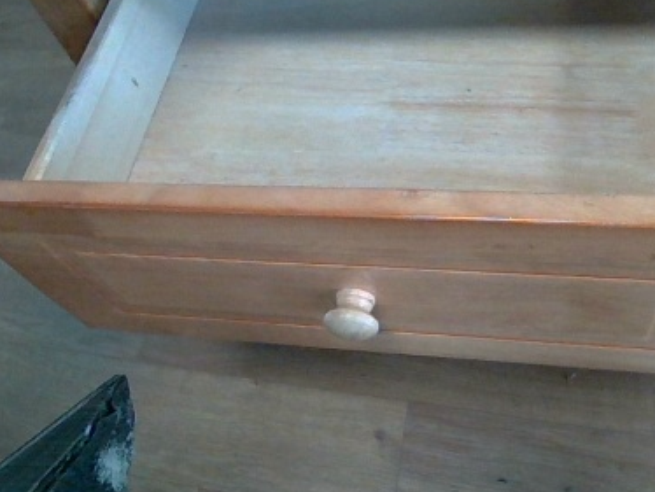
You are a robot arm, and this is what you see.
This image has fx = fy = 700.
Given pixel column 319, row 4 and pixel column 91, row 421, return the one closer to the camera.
pixel column 91, row 421
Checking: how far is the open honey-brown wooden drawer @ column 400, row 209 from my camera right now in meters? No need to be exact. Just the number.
0.26
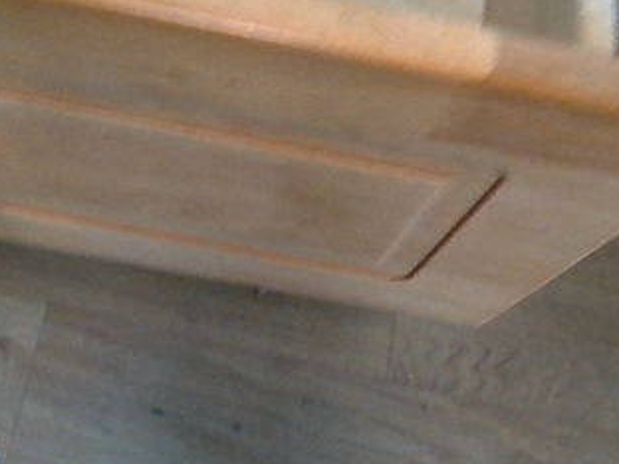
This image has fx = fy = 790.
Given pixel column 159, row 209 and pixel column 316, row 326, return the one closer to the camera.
pixel column 159, row 209
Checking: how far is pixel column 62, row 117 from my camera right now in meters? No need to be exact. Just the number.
0.19
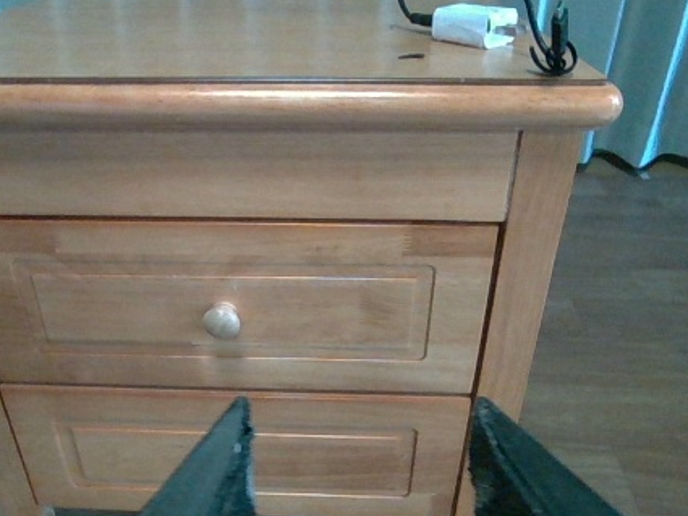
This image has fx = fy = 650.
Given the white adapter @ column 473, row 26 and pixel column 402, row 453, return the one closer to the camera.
white adapter @ column 473, row 26
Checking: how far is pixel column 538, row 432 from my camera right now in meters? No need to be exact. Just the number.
0.83
